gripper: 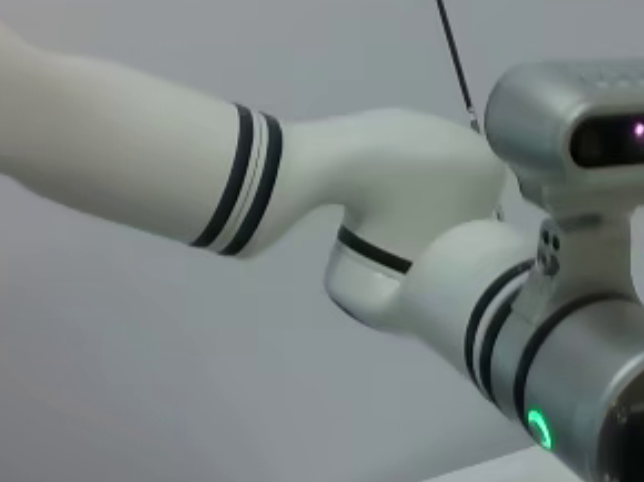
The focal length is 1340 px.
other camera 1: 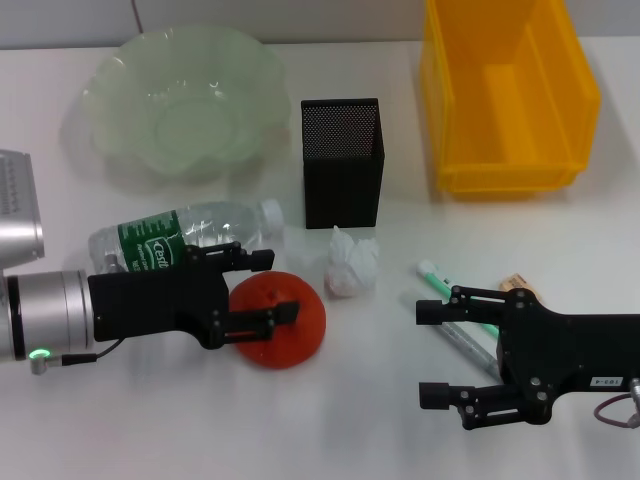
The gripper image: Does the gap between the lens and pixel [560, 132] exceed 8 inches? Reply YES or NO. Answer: YES
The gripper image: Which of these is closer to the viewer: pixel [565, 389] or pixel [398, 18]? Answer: It's pixel [565, 389].
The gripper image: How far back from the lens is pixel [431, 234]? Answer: It's 23.1 inches away.
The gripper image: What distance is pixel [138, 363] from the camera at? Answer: Somewhere near 34.1 inches.
